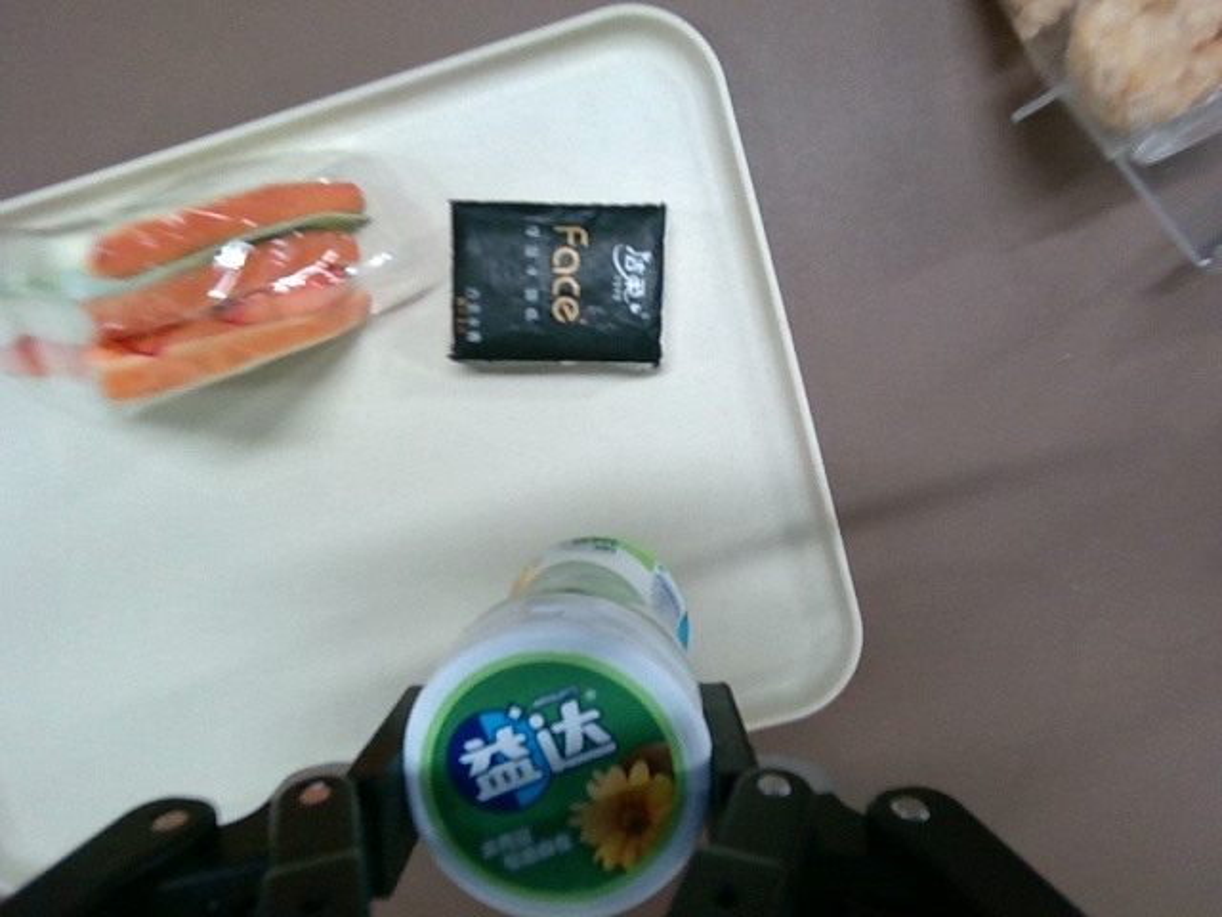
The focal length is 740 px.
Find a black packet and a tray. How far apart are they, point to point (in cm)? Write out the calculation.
Black packet: pixel (558, 281), depth ~ 24.6 cm
Tray: pixel (239, 562), depth ~ 29.4 cm
Difference across the image ~ 16.6 cm
Depth difference = 29.4 - 24.6 = 4.8 cm
Total distance = sqrt(difference across the image**2 + depth difference**2) = sqrt(16.6**2 + 4.8**2) = 17.3 cm
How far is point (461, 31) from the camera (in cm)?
26.5
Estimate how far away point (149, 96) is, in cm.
27.2
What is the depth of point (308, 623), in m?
0.296
